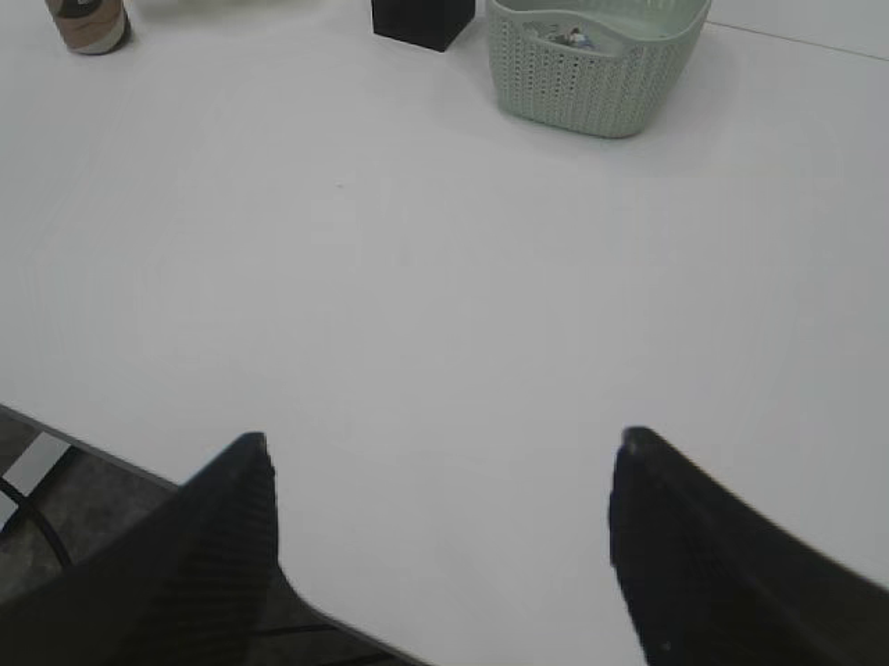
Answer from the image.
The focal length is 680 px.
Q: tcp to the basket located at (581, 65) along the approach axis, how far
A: 40 cm
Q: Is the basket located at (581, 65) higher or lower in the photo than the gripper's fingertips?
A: higher
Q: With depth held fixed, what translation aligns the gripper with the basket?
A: 11 cm right and 3 cm up
